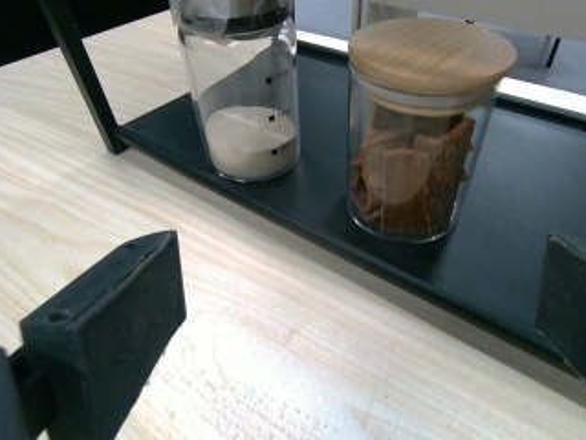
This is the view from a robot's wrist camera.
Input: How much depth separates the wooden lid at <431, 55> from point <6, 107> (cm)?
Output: 18.8
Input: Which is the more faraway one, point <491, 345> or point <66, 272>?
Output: point <66, 272>
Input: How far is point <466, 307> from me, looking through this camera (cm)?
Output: 16.6
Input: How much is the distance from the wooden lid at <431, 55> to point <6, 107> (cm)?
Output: 34.4
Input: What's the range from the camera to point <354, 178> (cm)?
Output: 20.1
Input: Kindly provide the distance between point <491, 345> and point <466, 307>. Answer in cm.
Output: 2.2
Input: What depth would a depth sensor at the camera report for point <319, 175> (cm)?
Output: 24.5
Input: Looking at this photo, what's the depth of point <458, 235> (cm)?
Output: 20.3
